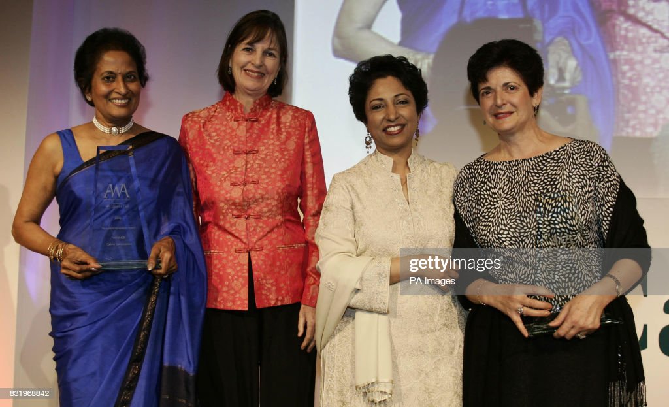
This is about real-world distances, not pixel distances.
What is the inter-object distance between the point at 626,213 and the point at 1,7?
290cm

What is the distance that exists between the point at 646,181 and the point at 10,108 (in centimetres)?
303

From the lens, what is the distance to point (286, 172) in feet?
7.69

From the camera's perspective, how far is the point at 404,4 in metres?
3.17

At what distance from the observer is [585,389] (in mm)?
1928

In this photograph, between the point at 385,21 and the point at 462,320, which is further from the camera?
the point at 385,21

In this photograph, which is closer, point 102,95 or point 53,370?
point 102,95

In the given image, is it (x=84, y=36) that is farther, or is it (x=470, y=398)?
(x=84, y=36)

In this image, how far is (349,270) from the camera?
2.11 meters

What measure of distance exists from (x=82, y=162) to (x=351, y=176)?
96 centimetres

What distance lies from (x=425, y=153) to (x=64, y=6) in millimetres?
1968

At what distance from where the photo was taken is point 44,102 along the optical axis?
10.4ft

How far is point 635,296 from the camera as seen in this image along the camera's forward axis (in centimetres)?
304

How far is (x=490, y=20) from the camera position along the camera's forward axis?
314cm

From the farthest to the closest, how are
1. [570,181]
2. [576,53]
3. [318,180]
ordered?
[576,53] → [318,180] → [570,181]

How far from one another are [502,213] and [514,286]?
0.77 feet

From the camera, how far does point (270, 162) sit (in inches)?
92.3

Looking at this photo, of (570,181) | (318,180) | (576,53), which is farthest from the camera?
(576,53)

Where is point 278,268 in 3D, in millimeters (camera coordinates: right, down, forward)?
(-199, 230, 2283)

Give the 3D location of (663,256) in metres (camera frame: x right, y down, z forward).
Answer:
(1.54, 0.25, 3.00)

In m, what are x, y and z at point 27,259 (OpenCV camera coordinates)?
(-1.50, 0.27, 3.14)

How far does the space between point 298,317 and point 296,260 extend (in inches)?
7.9

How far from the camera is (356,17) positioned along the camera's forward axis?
3.17 meters
